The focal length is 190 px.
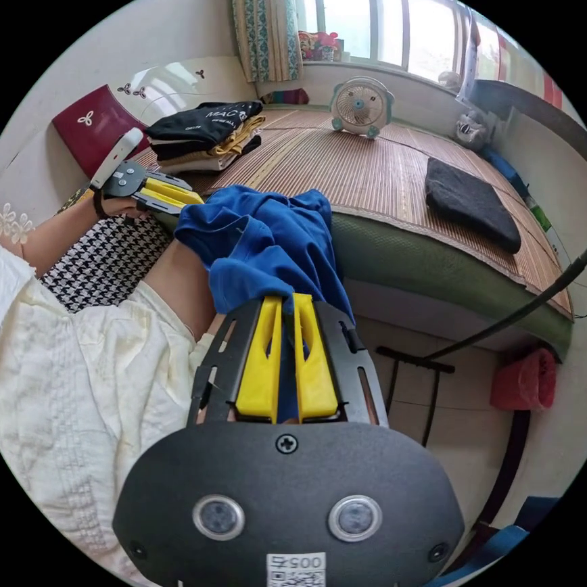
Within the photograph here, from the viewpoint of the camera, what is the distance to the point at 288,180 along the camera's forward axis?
0.59 metres

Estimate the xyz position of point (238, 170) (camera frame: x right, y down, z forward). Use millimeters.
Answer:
(-216, -484, 639)

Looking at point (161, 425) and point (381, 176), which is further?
point (381, 176)

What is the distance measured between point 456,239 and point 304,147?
2.394 ft

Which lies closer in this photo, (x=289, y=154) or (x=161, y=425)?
(x=161, y=425)

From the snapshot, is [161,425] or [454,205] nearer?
[161,425]

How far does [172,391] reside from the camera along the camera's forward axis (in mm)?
198

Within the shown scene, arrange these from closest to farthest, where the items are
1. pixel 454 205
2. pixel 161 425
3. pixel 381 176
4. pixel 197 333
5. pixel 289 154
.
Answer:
pixel 161 425, pixel 197 333, pixel 454 205, pixel 381 176, pixel 289 154

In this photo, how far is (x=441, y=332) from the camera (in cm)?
80.4

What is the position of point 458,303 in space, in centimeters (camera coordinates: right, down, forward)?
(52.1, 2.6, 46.3)

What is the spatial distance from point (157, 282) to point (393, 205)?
2.174 ft

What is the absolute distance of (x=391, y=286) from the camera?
0.54m

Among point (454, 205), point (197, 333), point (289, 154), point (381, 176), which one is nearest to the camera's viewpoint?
point (197, 333)

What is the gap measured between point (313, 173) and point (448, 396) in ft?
4.01

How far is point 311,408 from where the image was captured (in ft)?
0.20

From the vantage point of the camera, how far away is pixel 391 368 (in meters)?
0.81

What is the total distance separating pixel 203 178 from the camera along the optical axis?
0.66m

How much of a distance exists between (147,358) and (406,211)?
68.9 centimetres

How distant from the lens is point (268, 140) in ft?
2.65

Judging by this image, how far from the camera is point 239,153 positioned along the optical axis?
0.61 meters

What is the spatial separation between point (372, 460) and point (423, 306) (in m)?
0.83

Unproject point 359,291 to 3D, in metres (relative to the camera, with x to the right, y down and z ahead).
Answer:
(0.268, -0.009, 0.743)

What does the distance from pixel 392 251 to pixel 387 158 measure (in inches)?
21.82
